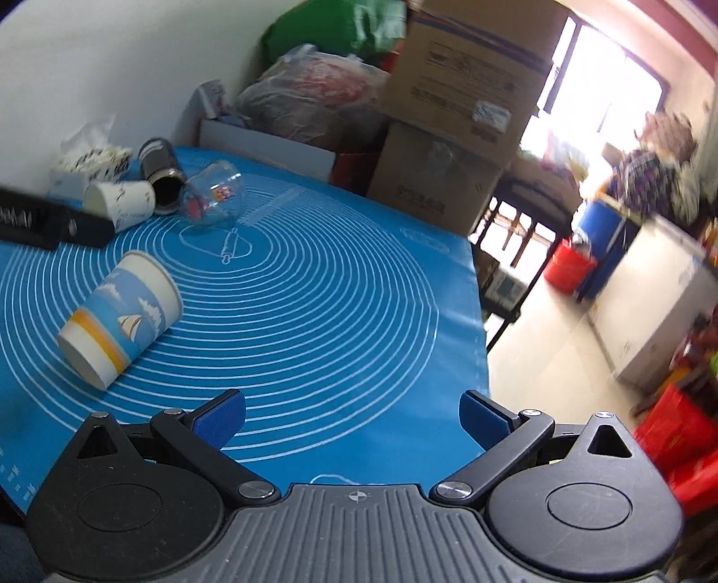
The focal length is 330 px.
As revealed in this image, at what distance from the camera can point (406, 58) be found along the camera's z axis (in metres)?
0.465

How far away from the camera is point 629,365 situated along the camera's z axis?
52.23 inches

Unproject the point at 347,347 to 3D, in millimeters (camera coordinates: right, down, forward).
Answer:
(-8, 29, 304)

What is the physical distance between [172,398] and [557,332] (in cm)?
183.7

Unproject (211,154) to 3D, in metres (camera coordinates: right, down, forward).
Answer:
(-0.325, -0.364, 0.646)

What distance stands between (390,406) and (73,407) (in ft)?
0.808

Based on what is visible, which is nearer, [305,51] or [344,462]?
[344,462]

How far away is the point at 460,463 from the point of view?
0.237 m

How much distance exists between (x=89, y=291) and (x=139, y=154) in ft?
1.062

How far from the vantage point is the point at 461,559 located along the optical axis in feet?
0.128

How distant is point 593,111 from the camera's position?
6.781ft

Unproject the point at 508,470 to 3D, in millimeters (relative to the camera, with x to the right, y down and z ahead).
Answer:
(34, 34, 63)

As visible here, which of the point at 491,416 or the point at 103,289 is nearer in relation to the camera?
the point at 491,416

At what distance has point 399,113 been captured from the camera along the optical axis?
0.532 metres

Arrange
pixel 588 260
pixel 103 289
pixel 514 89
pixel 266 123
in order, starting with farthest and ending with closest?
pixel 588 260
pixel 266 123
pixel 514 89
pixel 103 289

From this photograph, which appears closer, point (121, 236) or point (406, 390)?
point (406, 390)

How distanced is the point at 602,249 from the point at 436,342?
231.4 cm

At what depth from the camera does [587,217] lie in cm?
196.0

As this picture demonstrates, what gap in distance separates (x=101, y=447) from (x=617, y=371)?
2.004 metres

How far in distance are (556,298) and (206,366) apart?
2.252 m

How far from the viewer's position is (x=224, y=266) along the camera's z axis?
34.3 cm

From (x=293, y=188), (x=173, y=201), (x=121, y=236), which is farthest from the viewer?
(x=293, y=188)

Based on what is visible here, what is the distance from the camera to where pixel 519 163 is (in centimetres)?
63.1
